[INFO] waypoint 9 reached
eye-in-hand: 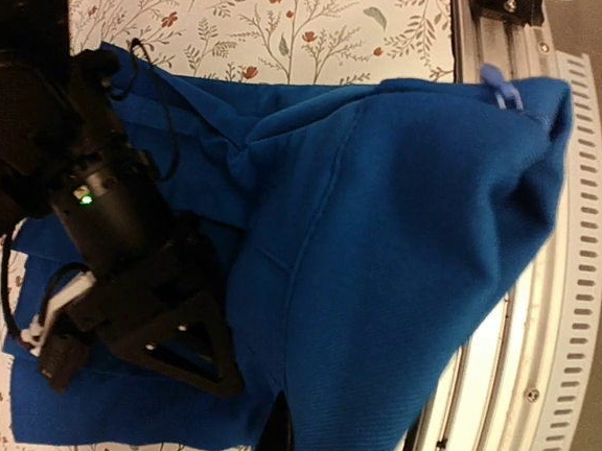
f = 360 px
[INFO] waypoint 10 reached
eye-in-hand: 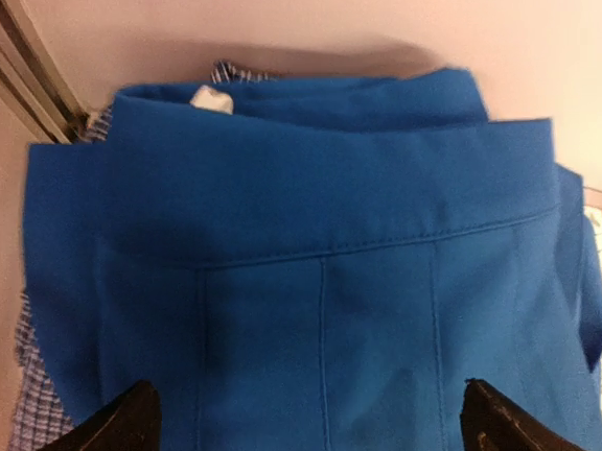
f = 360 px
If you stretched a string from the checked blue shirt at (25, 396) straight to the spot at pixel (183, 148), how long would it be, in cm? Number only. 14.9
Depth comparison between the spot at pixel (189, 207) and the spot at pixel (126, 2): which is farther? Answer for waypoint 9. spot at pixel (126, 2)
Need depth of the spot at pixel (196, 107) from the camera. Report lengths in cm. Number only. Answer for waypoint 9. 23.6
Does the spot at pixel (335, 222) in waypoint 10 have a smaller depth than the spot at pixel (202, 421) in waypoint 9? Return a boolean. true
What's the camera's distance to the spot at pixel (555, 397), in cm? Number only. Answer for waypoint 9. 19.5
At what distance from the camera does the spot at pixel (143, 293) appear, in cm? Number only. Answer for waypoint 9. 14.4
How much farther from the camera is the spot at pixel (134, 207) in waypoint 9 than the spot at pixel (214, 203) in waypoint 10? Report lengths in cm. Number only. 2.8
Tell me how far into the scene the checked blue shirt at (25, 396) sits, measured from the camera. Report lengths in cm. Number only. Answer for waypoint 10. 12.8
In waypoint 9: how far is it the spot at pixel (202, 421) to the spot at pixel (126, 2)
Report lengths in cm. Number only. 40.4
